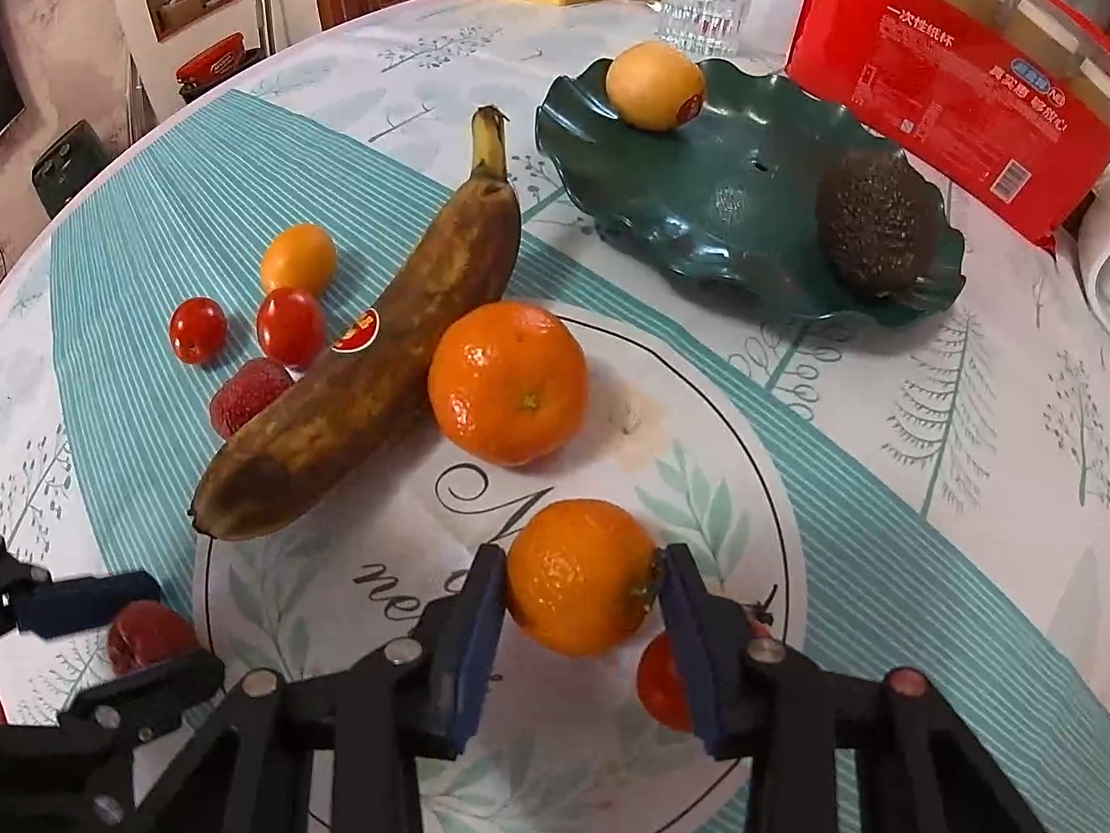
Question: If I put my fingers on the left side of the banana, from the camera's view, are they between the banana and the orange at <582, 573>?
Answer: No

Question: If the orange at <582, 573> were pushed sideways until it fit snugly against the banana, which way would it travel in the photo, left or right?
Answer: Left

